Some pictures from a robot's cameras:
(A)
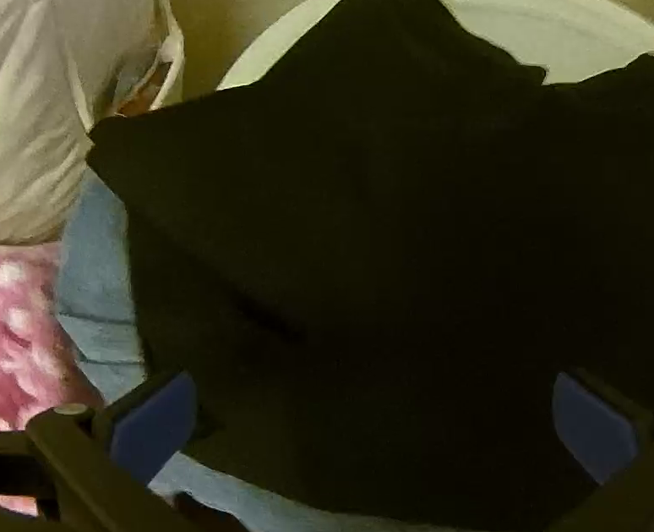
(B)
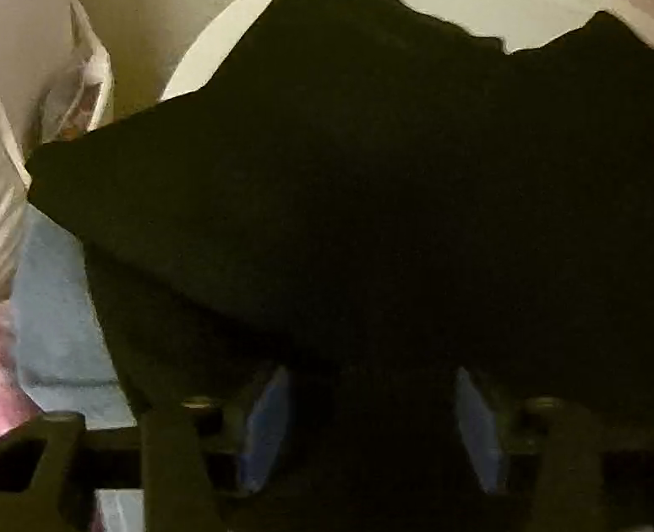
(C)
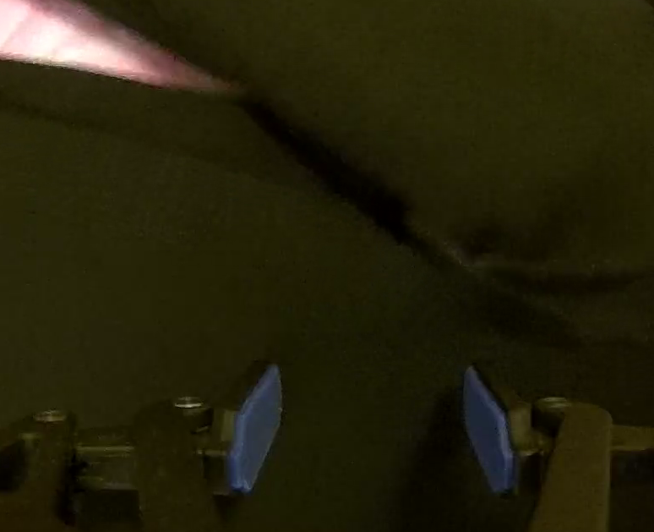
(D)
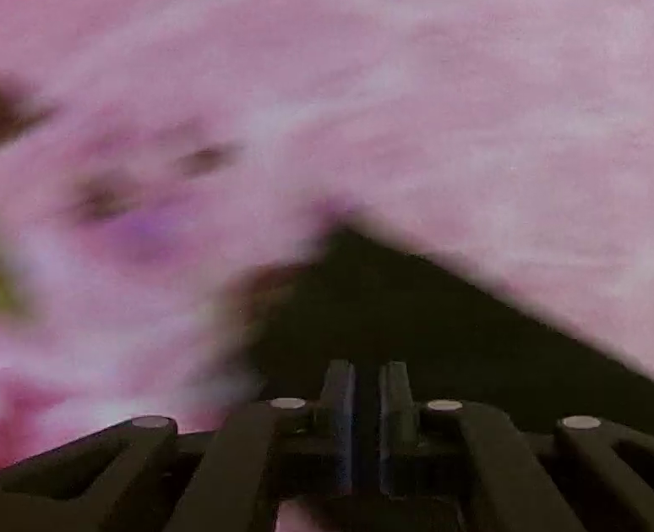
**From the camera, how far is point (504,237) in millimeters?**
The distance from the camera to point (504,237) is 369 millimetres.

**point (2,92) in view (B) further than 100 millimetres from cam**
yes

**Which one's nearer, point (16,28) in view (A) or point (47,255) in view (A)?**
Between point (16,28) in view (A) and point (47,255) in view (A), the one more in the foreground is point (16,28) in view (A).

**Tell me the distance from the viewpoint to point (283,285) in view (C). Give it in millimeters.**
Point (283,285) in view (C) lies at roughly 168 millimetres from the camera.

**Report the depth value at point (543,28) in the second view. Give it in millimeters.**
Point (543,28) in the second view is at a depth of 399 millimetres.

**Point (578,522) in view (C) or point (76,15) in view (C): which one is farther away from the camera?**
Ranking point (578,522) in view (C) and point (76,15) in view (C) by depth, the farther comes out as point (76,15) in view (C).

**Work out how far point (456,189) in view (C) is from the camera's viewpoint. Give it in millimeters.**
The z-distance from the camera to point (456,189) in view (C) is 185 millimetres.

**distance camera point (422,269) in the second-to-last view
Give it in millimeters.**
In camera coordinates, point (422,269) in the second-to-last view has a depth of 178 millimetres.

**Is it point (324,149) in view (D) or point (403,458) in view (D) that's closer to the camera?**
Between point (324,149) in view (D) and point (403,458) in view (D), the lens is nearest to point (403,458) in view (D).

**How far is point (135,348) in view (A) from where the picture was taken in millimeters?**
The distance between the lens and point (135,348) in view (A) is 261 millimetres.

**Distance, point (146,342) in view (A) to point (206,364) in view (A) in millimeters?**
The straight-line distance between point (146,342) in view (A) and point (206,364) in view (A) is 31 millimetres.

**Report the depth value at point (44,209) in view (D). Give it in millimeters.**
From where the picture was taken, point (44,209) in view (D) is about 259 millimetres away.

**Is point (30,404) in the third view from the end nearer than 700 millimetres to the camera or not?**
yes

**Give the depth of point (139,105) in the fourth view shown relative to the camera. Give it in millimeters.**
Point (139,105) in the fourth view shown lies at roughly 306 millimetres from the camera.

